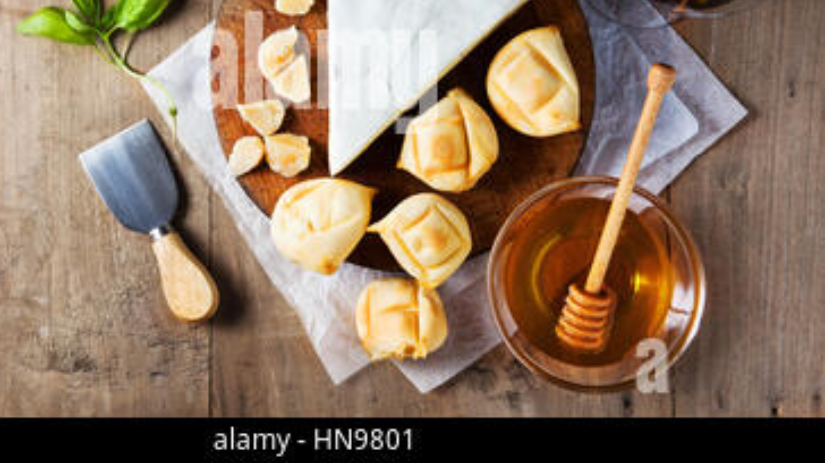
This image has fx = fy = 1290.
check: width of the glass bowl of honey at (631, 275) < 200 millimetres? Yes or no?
Yes
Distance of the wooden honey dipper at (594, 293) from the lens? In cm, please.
71.5 centimetres or so.
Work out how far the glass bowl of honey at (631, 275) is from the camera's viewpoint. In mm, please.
Close to 745 millimetres.
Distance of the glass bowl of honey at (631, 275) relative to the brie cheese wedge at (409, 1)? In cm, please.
Best guess: 20.5 centimetres.
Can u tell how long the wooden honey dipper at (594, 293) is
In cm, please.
Estimated 16.5 centimetres.
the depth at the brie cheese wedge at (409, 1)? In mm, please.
Depth: 716 millimetres.
